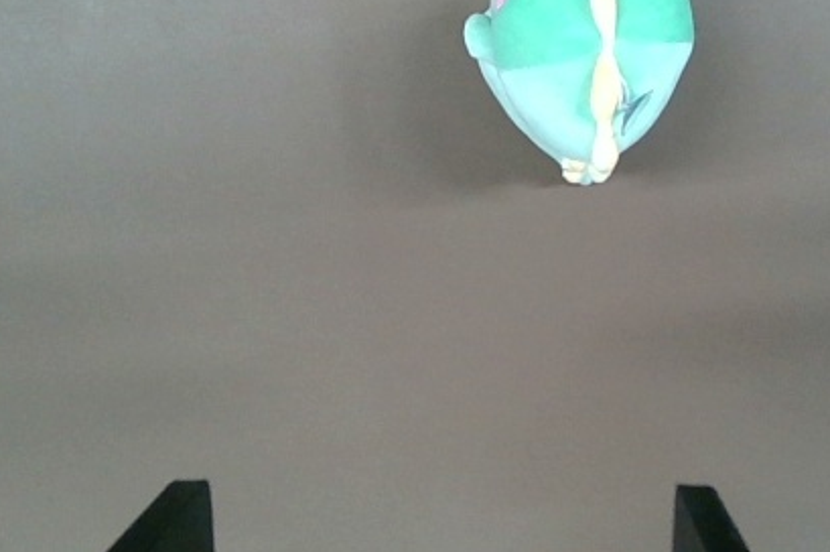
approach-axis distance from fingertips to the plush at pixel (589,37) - 218 millimetres
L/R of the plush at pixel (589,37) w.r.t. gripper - right
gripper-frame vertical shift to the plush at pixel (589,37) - up: 120 millimetres
